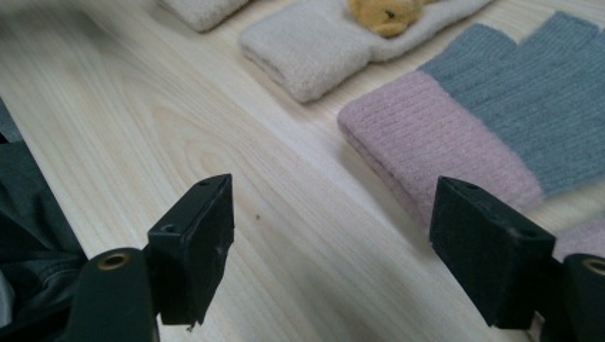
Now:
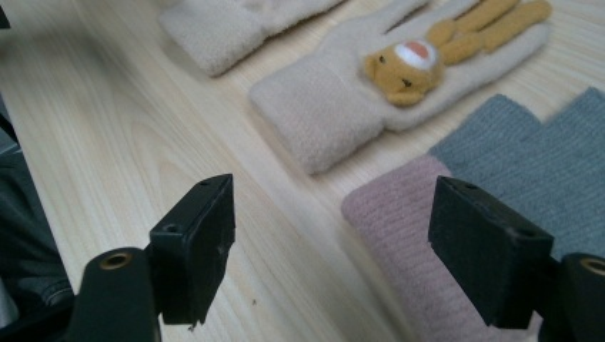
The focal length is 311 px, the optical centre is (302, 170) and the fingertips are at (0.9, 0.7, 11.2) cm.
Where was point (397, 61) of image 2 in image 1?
out of view
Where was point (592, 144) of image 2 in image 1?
[564, 56]
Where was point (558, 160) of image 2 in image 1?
[535, 69]
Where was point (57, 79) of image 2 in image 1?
[43, 47]
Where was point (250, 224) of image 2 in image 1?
[248, 152]
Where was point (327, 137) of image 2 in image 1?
[319, 64]
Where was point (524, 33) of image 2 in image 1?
out of view
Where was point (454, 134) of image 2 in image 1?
[438, 56]
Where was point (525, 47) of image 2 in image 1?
out of view
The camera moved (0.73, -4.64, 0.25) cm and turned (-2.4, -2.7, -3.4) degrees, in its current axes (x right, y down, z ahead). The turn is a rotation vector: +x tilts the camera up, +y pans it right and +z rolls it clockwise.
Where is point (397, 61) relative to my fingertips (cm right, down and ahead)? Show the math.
In image 1: out of view, so can't triangulate
Depth ≈ 16.9 cm
Right of the camera = (x - centre x) * depth / focal length = (397 - 302) * 16.9 / 311 = 5.2 cm
Down from the camera = (y - centre y) * depth / focal length = (61 - 170) * 16.9 / 311 = -5.9 cm
Offset = (right, down, depth) - fingertips = (5.2, -5.9, 16.9) - (0.9, 0.7, 11.2) = (4.3, -6.6, 5.7) cm
Between the fingers? no
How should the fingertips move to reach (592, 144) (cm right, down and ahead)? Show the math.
In image 1: (564, 56)
Lens distortion: small
Corrected for the turn = (564, 56) rotated by (2.4, 2.7, 3.4) degrees = (602, 53)
Parallax in y = 53 - 144 = -91 px
Pixels from centre = 53 - 170 = -117 px
Depth = (focal length * move down - pixels from centre * move ahead) / parallax = (311 * (-4.64) - (-117) * 0.25) / (-91) = (-1443.04 - (-29.25)) / (-91) = -1413.79 / (-91) = 15.5 cm
Right of the camera = (x - centre x) * depth / focal length = (592 - 302) * 15.5 / 311 = 14.5 cm
Down from the camera = (y - centre y) * depth / focal length = (144 - 170) * 15.5 / 311 = -1.3 cm
Offset = (right, down, depth) - fingertips = (14.5, -1.3, 15.5) - (0.9, 0.7, 11.2) = (13.6, -2.0, 4.3) cm
Between the fingers? no
